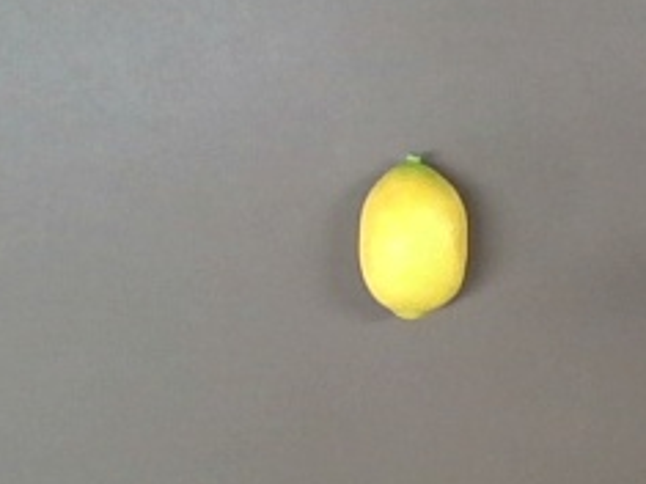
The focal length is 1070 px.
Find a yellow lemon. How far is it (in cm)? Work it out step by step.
Pixel: (419, 240)
Opposite edges: (415, 155), (415, 317)
Span in the image = 317 - 155 = 162 px
Physical span ~ 9.2 cm
Distance from the camera = focal length * physical span / span in the image = 1070 * 9.2 / 162 = 60.8 cm
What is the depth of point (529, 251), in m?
0.64
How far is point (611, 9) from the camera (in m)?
0.62
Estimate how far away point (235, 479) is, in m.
0.67
